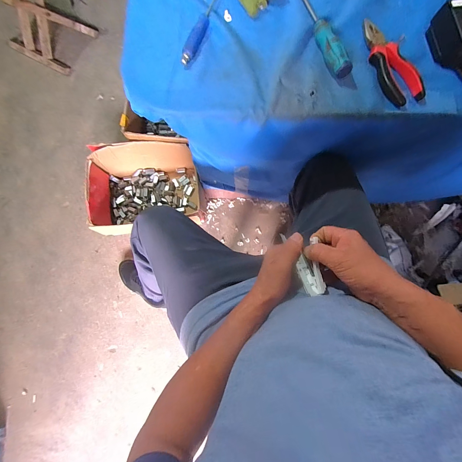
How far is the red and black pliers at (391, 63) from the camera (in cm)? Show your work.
Opposite edges: (365, 19), (404, 106)
Physical span across the line of sight ≈ 15.4 cm
Apparent span = sqrt((404 - 365)^2 + (106 - 19)^2) = 95 px
Focal length ≈ 240 px
Depth = focal length * physical span / apparent span = 240 * 15.4 / 95 = 38.9 cm
